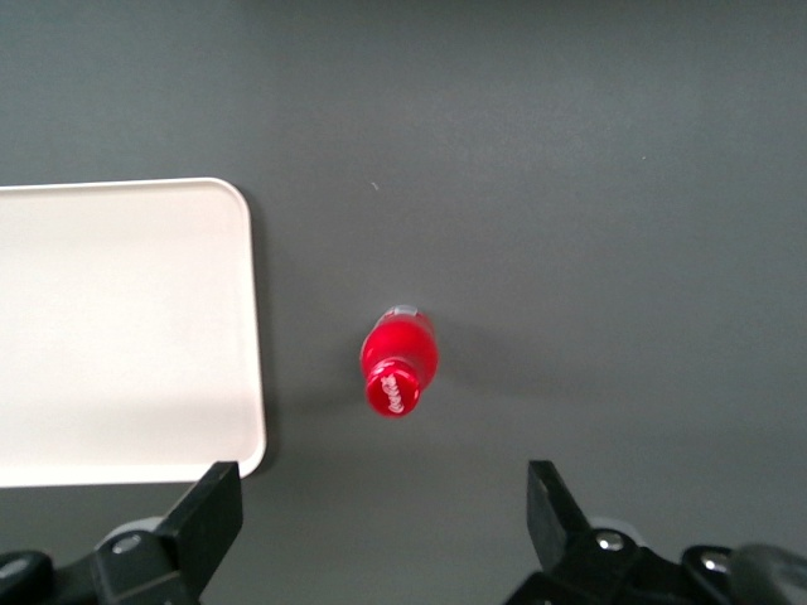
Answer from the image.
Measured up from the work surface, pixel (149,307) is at 0 mm.
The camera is 428 mm above the work surface.
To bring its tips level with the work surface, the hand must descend 279 mm.
